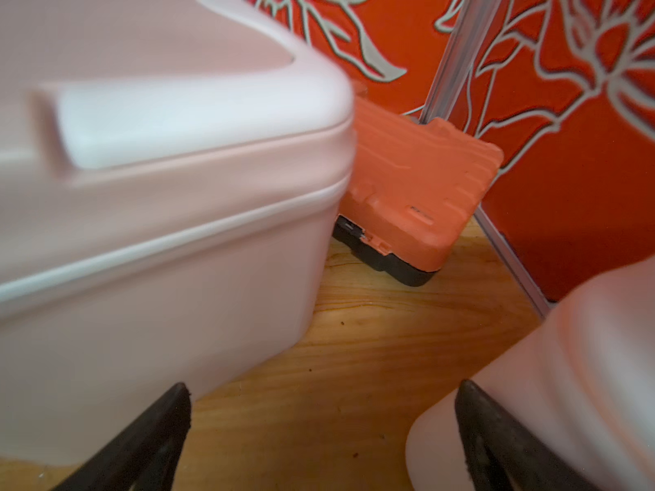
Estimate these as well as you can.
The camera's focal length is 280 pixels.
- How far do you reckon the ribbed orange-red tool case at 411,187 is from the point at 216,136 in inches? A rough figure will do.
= 7
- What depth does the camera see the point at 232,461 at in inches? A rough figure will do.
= 6
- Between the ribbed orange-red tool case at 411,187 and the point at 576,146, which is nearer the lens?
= ribbed orange-red tool case at 411,187
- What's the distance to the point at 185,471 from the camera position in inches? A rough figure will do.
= 6
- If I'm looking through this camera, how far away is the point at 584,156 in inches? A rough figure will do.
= 11
